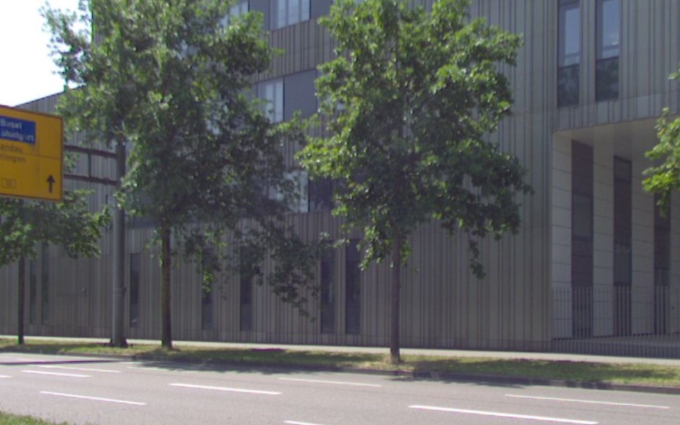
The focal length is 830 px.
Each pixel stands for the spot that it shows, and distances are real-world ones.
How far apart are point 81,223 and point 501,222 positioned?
2024 cm

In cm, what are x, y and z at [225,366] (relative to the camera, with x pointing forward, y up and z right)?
(2459, -451, -343)

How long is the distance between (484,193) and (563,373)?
5553 millimetres

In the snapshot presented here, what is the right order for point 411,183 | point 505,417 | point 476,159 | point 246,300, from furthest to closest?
point 246,300 → point 411,183 → point 476,159 → point 505,417

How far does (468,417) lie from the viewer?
11328 millimetres

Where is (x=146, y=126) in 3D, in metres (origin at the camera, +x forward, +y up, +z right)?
(29.85, 2.92, -6.87)

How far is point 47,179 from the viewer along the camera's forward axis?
95.5ft

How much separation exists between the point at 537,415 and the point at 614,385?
587 cm

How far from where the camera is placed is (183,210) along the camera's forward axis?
30.7 m

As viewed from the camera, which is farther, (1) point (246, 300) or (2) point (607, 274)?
(1) point (246, 300)

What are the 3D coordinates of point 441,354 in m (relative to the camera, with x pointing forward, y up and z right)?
(28.67, -4.81, 3.56)

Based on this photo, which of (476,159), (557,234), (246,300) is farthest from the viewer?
(246,300)

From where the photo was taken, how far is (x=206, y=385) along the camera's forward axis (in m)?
17.3

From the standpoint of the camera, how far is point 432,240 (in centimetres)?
3022

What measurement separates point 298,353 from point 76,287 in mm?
20046

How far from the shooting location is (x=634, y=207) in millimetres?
32749

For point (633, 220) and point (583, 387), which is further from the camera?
point (633, 220)

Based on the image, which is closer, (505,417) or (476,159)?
(505,417)

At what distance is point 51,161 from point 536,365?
17.9 m

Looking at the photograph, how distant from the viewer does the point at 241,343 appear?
3621 cm

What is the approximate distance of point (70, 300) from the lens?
148 feet

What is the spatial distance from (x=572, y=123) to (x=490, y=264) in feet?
17.2

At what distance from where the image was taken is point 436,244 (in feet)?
98.6
